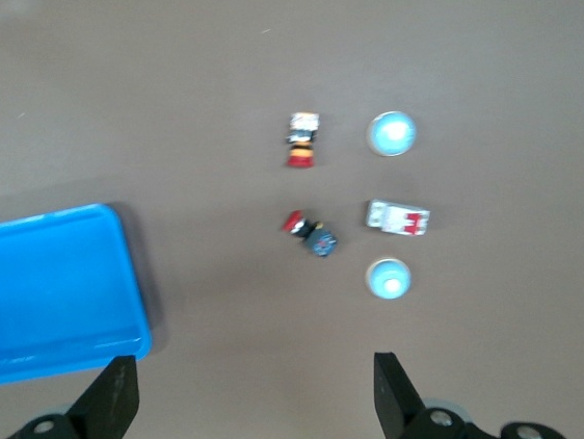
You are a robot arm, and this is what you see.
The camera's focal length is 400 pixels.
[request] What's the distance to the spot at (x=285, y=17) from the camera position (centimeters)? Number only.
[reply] 57.8
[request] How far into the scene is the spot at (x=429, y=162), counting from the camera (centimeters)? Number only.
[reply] 60.5
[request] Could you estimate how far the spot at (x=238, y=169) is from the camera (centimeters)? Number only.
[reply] 62.0
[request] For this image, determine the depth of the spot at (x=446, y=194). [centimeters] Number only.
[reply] 61.2
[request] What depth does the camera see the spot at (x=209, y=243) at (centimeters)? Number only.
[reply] 64.2
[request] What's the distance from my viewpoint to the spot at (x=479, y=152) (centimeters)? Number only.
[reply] 59.9
